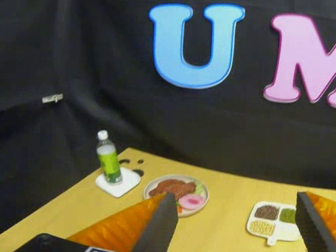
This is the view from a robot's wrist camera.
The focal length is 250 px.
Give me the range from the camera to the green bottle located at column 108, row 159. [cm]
Roughly 77.2 centimetres from the viewpoint.

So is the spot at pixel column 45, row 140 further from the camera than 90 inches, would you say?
no

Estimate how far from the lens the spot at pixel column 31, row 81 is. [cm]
93.6 centimetres from the camera.

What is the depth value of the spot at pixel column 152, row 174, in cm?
Around 89.2 centimetres.

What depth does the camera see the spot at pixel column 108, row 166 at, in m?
It's roughly 0.784 metres from the lens.

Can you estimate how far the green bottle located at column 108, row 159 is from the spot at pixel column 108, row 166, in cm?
My estimate is 3.3 centimetres.

